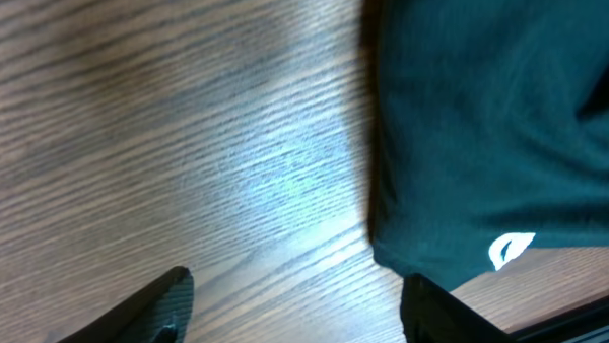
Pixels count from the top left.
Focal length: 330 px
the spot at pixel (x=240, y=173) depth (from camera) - 0.15 meters
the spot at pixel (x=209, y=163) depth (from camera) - 0.14 meters
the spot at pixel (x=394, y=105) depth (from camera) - 0.13 meters
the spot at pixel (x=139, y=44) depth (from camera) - 0.11 meters
